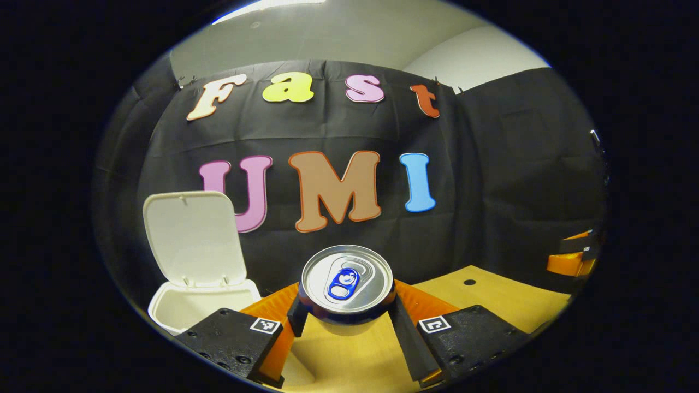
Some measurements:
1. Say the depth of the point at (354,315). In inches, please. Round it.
About 3 inches
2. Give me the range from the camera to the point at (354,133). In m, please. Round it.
About 0.61 meters
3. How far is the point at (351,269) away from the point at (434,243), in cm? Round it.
About 68 centimeters
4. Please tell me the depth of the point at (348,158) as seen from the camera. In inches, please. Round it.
About 24 inches
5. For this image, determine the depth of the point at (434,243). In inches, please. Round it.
About 26 inches
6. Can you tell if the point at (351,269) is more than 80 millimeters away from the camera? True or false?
True
